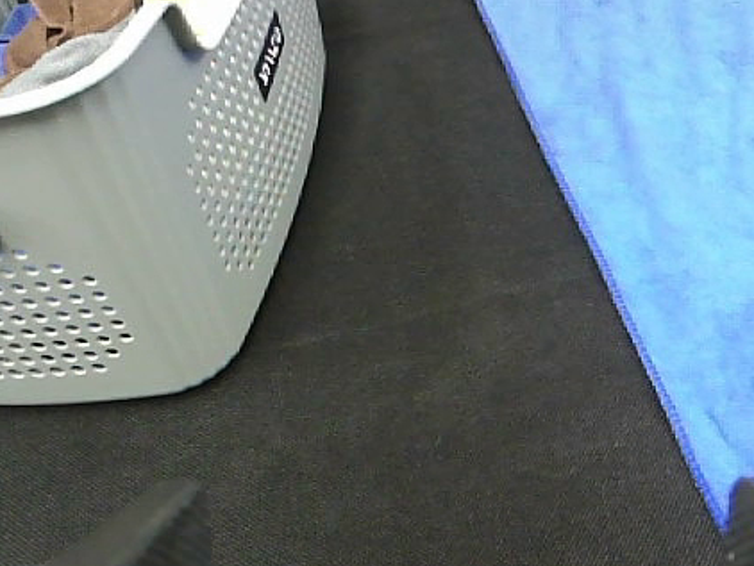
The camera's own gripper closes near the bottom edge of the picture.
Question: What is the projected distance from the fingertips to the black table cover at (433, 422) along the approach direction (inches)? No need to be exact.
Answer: Around 11 in.

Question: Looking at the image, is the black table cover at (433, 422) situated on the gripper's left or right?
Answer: Left.

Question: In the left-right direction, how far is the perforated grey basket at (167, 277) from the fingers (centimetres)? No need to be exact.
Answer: Left 12 cm.

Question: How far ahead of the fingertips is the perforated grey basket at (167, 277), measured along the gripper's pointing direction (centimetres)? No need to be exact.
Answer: Around 25 cm.

